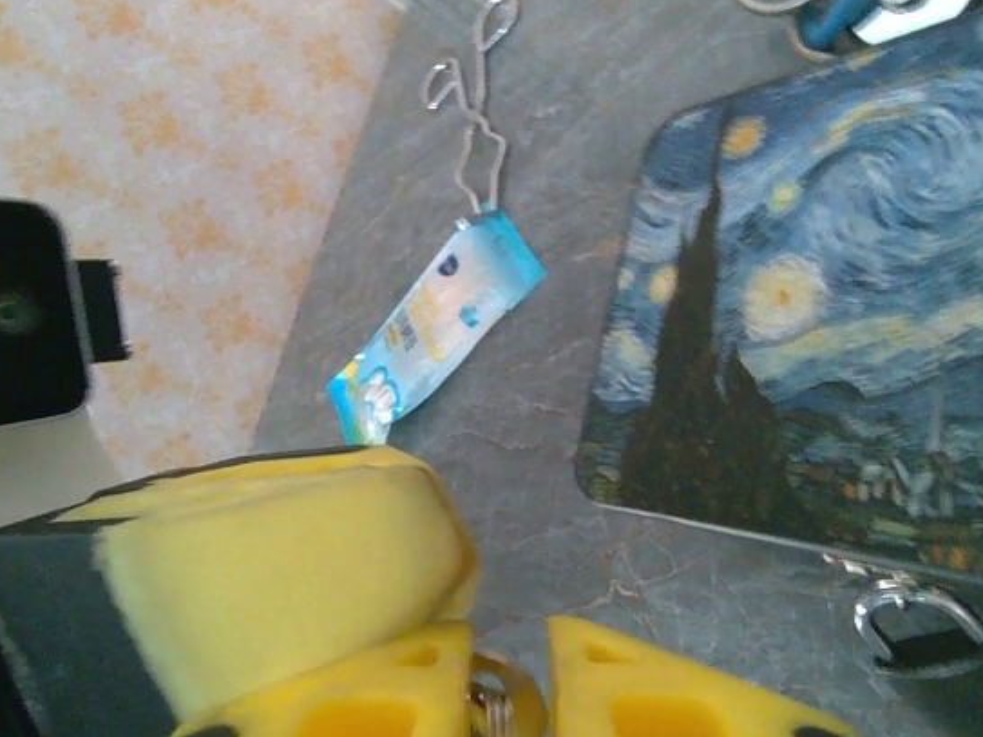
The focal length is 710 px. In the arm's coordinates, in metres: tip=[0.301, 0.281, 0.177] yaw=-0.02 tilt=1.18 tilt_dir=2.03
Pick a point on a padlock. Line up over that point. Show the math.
Padlock: at (969, 676)
Where the gripper would land: (515, 651)
Gap right in the picture: about 0.012 m
Gap up in the picture: about 0.005 m (as if seen from straight overhead; perspective puts the point's pixel below the landing spot)
Picture right, in the arm's axes = (cos(yaw), sin(yaw)) = (cos(-0.02), sin(-0.02)) = (1.000, -0.020)
Picture up, in the arm's axes = (-sin(yaw), cos(yaw)) = (0.020, 1.000)
Move = gap right * picture right + gap up * picture up = 0.012 * (1.000, -0.020) + 0.005 * (0.020, 1.000) = (0.012, 0.005) m
Target = tip + move = (0.301, 0.281) + (0.012, 0.005) = (0.313, 0.286) m
Length of the move = sqrt(0.012^2 + 0.005^2) = 0.013 m
Lined up already (within 0.02 m)? 0.013 < 0.02, so yes
